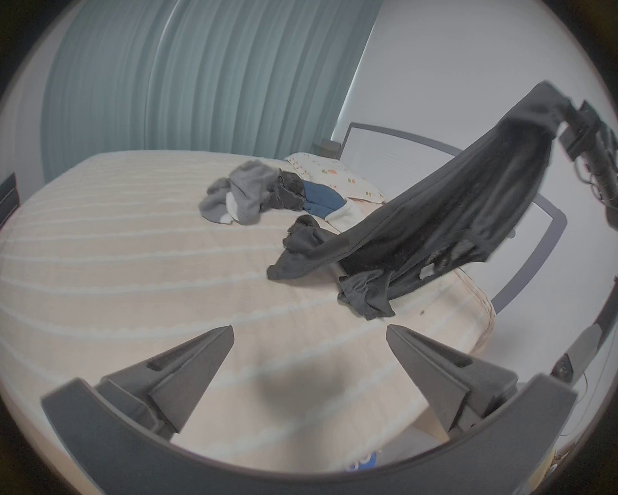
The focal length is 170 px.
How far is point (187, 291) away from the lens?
22.0 centimetres

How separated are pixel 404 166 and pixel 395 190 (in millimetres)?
146

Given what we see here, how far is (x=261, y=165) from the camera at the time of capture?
17.64 inches

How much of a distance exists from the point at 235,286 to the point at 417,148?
3.282ft

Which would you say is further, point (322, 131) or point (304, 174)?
point (322, 131)

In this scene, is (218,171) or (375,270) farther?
(218,171)

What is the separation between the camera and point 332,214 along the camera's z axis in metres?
0.51

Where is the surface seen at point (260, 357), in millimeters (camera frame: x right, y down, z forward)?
(-61, 142, 186)

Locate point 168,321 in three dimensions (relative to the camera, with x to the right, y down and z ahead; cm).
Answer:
(-19.1, 10.2, 17.5)

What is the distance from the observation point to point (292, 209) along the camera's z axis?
1.800 feet

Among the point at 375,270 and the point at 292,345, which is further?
the point at 375,270

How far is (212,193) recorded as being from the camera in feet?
1.47

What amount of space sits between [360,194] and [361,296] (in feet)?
2.31

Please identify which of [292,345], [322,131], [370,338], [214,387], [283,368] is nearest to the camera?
[214,387]

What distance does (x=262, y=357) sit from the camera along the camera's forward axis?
0.19 m

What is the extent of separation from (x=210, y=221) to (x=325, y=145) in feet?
4.79

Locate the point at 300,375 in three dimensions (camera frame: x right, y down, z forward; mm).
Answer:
(-9, 164, 181)

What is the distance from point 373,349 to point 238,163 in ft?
3.33

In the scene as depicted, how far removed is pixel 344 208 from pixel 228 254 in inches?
13.43

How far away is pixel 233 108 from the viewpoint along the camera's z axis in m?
1.05

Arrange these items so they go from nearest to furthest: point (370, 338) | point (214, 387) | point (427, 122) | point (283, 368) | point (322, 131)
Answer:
point (214, 387) < point (283, 368) < point (370, 338) < point (427, 122) < point (322, 131)

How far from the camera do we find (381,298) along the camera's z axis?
25.5 cm

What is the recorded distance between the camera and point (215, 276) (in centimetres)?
26.2
